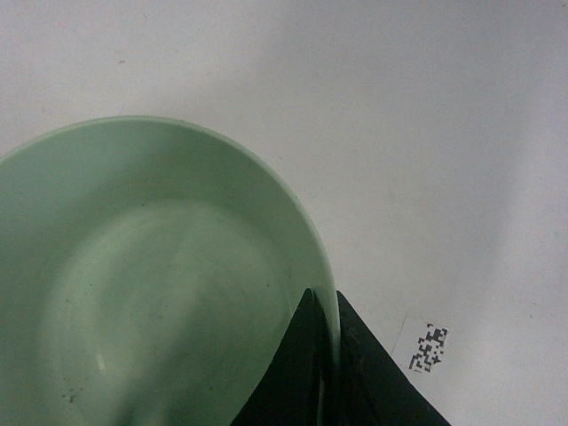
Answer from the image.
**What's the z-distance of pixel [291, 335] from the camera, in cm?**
That's 7.7 centimetres.

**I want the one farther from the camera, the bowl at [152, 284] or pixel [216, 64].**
My answer is pixel [216, 64].

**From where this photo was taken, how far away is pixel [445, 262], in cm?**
Its depth is about 14.3 centimetres.

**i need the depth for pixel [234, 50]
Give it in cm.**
The camera is 16.5 centimetres from pixel [234, 50].

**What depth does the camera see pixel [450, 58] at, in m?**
Pixel [450, 58] sits about 0.170 metres away.

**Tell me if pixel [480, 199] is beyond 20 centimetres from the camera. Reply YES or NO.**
NO

